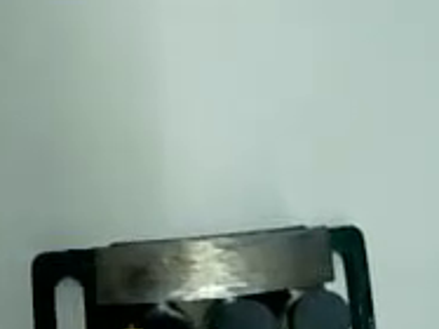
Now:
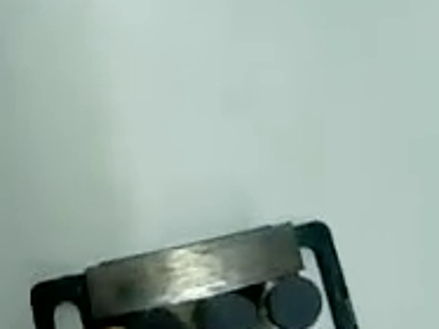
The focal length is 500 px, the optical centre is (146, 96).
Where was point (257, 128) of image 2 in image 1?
[301, 121]
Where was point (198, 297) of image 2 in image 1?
[214, 296]
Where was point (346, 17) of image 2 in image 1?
[406, 16]
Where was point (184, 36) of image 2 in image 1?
[235, 14]
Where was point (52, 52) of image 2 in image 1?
[95, 16]
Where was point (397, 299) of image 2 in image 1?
[420, 322]
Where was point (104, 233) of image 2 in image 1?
[126, 214]
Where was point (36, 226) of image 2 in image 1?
[56, 198]
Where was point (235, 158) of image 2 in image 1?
[275, 151]
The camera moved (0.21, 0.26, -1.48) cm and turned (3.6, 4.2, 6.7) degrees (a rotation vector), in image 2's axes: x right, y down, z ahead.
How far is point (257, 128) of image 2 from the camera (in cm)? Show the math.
Match in image 1: (301, 121)
Lens distortion: too large to triangulate
Estimated depth: about 24.1 cm
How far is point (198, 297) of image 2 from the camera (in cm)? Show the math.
Match in image 1: (214, 296)
Lens distortion: too large to triangulate
Estimated depth: about 16.3 cm
